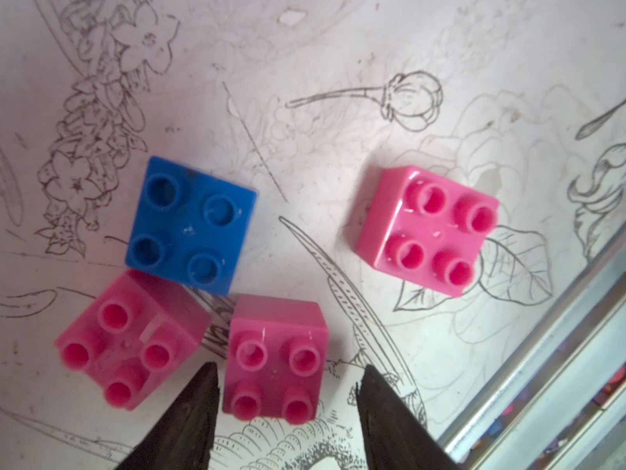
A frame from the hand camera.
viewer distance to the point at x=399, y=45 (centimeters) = 9
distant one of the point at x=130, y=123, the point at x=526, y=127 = point at x=526, y=127
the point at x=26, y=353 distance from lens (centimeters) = 9
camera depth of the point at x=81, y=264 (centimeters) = 9
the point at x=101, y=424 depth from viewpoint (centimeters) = 10
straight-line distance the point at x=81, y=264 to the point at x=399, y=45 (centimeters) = 13
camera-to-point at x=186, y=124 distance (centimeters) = 9
